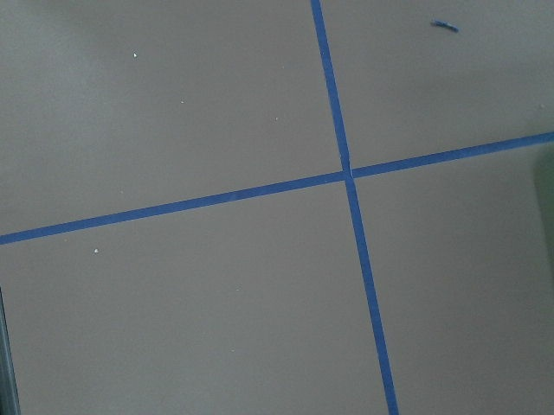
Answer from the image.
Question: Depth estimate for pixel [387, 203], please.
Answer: ~419 millimeters

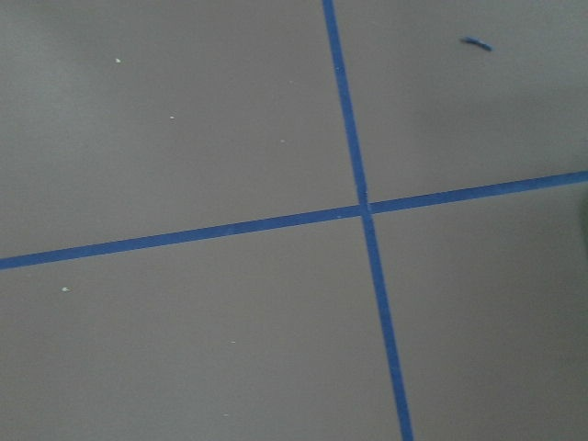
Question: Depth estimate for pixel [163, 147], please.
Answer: ~385 millimeters

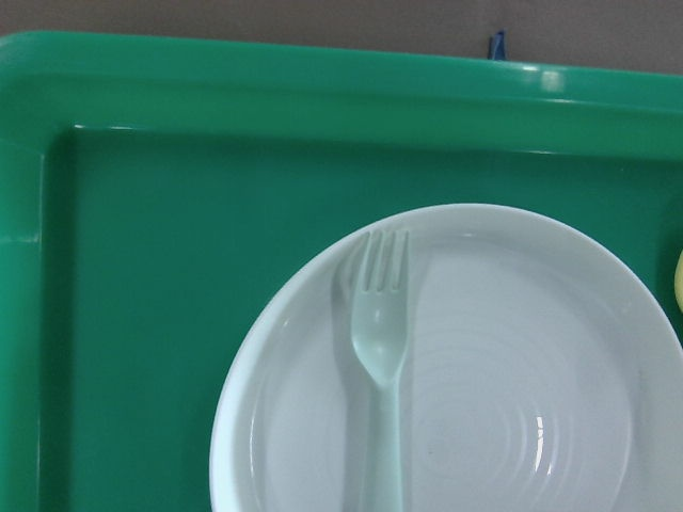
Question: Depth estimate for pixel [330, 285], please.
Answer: ~188 millimeters

